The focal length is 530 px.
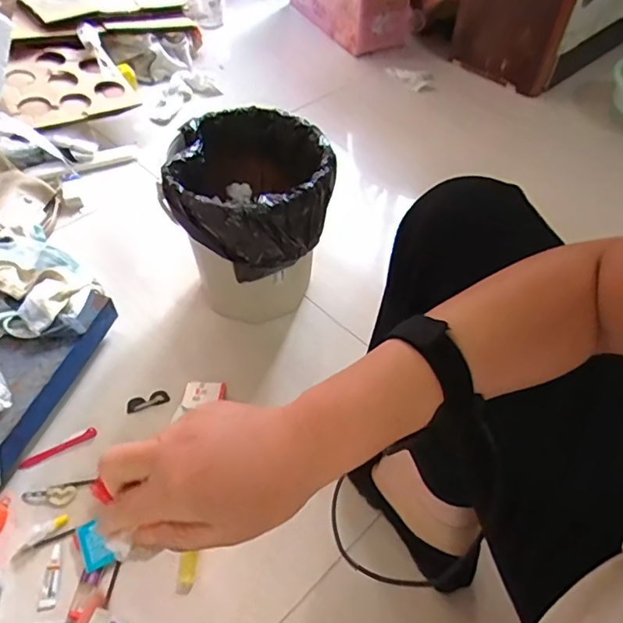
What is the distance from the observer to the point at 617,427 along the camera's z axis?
43.9 cm

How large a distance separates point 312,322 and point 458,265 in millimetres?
498

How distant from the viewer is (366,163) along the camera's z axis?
1.483m

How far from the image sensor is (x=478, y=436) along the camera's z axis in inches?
18.92

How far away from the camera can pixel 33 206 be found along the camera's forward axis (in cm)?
102.1

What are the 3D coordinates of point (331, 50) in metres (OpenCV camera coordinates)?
(0.054, -0.713, 1.440)

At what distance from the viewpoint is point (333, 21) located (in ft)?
4.747

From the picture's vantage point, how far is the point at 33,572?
64.8 centimetres

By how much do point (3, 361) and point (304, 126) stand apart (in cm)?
54.8

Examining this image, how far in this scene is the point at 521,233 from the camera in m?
0.422

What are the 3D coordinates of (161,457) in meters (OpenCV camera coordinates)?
(-0.084, 0.082, 0.296)

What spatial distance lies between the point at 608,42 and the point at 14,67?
1458 millimetres

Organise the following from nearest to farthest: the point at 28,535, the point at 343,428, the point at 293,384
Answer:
the point at 343,428 < the point at 28,535 < the point at 293,384

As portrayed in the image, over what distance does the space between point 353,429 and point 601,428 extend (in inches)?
10.26

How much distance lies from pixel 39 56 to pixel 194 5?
53.5 cm

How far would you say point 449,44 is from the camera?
4.894 feet

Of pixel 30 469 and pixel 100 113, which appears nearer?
pixel 30 469

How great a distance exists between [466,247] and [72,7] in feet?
4.300

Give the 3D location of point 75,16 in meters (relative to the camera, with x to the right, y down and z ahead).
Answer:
(-0.576, -0.721, 1.287)

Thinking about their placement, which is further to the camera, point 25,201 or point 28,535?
point 25,201

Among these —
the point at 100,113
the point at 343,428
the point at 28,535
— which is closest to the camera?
the point at 343,428

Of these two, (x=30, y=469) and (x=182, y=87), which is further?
(x=182, y=87)

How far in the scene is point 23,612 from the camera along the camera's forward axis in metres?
0.622
